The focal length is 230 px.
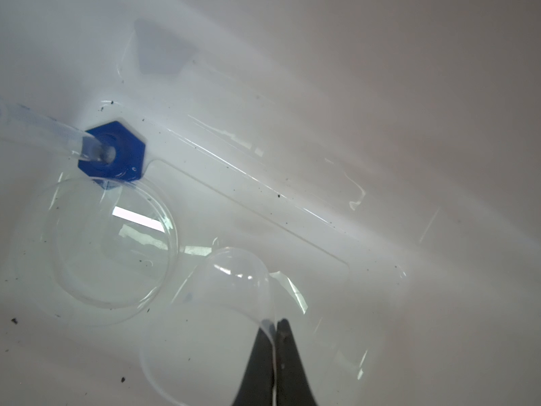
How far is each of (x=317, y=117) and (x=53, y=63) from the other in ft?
0.619

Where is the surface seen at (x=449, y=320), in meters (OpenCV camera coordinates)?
(0.163, 0.100, 0.205)

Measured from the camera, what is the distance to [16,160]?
156 mm

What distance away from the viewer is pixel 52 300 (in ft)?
0.530

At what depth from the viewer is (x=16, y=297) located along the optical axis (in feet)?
0.521

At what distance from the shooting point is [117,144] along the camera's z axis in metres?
0.159

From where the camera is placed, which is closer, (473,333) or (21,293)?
(21,293)

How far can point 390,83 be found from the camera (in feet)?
0.618

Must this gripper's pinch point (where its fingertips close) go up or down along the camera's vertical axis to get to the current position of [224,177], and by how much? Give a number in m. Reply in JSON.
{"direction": "up", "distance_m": 0.068}

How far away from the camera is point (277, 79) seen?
0.175 meters

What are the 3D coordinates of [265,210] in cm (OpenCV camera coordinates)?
(-0.3, 0.6, 17.6)

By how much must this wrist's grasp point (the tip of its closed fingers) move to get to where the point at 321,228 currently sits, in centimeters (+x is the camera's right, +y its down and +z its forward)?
(4.1, -3.1, 8.9)

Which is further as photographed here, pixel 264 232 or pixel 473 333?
pixel 473 333

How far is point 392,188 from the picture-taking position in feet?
0.628

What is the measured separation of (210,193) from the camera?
0.560 ft

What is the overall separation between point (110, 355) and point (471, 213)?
317mm

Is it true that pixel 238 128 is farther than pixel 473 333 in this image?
No

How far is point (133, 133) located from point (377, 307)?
0.231 metres

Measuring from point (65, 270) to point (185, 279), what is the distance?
0.269 feet

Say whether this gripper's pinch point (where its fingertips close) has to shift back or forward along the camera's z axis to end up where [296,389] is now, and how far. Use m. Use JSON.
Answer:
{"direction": "back", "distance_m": 0.033}

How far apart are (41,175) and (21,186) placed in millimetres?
15

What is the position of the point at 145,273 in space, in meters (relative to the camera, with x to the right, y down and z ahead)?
(-0.092, 0.049, 0.168)

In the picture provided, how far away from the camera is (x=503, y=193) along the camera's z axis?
20.6 cm

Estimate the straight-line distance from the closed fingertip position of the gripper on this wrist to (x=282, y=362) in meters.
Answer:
0.025

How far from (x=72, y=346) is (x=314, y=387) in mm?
188
